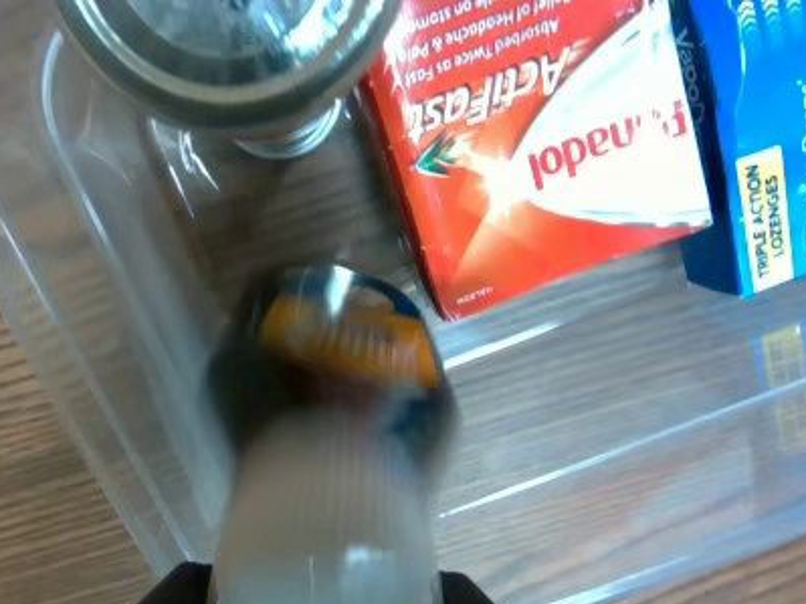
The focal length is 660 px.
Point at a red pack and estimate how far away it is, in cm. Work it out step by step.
Position in the image: (526, 89)
Opposite edges: (391, 172), (681, 78)
Size in pixels = sqrt((681 - 391)**2 + (172 - 78)**2) = 305 px
Real size ~ 7.0 cm
Distance from the camera = focal length * real size / size in pixels = 660 * 7.0 / 305 = 15.1 cm
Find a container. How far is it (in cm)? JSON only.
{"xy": [695, 423], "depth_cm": 21.8}
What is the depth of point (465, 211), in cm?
15.4
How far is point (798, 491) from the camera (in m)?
0.229
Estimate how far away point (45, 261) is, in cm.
19.0
